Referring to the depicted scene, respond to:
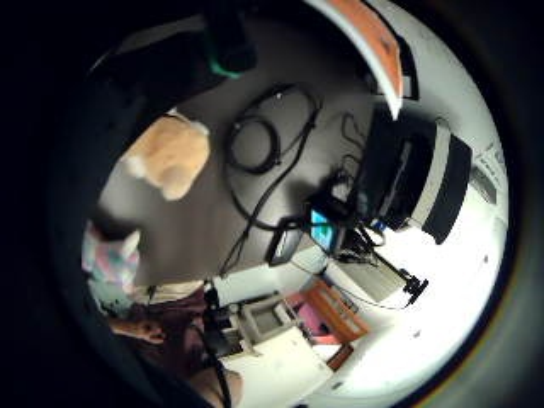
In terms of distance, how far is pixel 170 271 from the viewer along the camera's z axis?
0.185m

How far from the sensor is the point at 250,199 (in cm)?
21.3

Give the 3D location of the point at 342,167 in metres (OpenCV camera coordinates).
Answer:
(0.172, -0.075, 0.305)

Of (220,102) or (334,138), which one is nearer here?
(220,102)

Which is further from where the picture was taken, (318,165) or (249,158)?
(318,165)

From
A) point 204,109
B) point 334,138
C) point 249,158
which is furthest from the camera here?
point 334,138

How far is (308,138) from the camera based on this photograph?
0.709ft

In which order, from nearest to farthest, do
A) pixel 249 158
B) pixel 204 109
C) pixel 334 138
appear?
pixel 204 109
pixel 249 158
pixel 334 138

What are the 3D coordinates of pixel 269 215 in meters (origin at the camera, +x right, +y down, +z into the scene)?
(-0.013, 0.037, 0.253)

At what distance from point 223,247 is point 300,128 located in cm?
25.6

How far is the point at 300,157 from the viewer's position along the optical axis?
0.214 metres

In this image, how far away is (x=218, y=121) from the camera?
133mm

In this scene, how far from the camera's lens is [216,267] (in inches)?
9.59

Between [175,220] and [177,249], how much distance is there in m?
0.063

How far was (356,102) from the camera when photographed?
0.759ft

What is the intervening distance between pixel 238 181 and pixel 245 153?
42mm

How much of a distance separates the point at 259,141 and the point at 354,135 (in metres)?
0.261

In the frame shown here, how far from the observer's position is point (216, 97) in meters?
0.118

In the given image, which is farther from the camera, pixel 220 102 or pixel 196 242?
pixel 196 242

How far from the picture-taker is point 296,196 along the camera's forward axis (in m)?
0.267

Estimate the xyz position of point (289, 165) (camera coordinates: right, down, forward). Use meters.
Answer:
(0.024, -0.054, 0.219)

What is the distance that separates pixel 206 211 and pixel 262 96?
18.3cm

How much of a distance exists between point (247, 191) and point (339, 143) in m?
0.228
